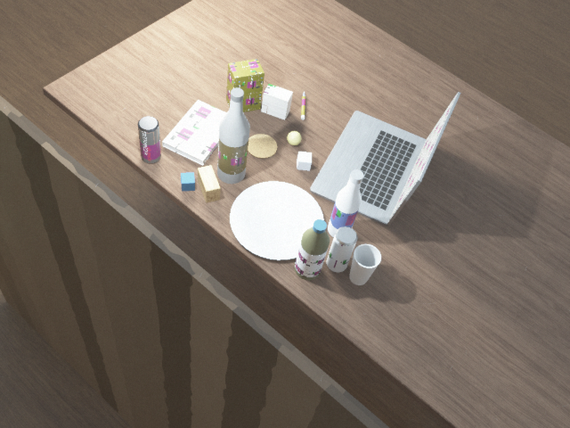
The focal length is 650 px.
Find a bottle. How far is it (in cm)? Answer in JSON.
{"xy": [312, 251], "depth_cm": 149.3}
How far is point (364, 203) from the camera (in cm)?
174.2
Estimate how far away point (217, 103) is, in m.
1.903
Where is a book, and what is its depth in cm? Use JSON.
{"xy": [196, 133], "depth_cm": 180.4}
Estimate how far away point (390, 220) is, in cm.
169.6
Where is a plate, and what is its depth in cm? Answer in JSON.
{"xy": [273, 218], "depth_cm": 169.0}
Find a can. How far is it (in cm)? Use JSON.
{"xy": [341, 249], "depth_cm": 153.3}
